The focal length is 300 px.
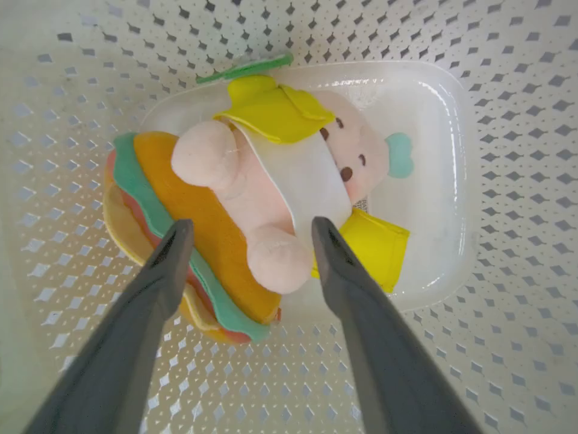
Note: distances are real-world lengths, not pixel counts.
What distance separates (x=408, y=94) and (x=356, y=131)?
7.0cm

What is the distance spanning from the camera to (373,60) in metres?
0.20

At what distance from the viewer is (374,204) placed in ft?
0.76

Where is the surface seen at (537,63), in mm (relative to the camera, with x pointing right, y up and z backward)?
(130, 80, -158)

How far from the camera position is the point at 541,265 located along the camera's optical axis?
18.3 cm

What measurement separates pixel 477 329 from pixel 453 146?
0.415 feet

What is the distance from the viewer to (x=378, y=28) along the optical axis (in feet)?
0.54

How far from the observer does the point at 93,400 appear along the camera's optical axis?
0.164 ft

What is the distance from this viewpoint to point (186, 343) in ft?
0.61

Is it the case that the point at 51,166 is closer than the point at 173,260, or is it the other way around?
the point at 173,260

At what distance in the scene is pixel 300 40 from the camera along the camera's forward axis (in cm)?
16.9

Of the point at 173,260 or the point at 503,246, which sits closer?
the point at 173,260

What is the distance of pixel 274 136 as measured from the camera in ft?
0.48

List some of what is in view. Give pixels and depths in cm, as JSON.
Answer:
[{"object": "plush laundry", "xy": [263, 180], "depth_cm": 15.4}, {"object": "cream basket", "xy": [540, 180], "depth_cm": 17.9}]

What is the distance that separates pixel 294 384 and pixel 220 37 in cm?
20.8

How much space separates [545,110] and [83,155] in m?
0.26

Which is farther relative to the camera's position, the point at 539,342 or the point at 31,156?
the point at 539,342

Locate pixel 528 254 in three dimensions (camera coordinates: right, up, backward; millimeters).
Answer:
(146, -23, -191)
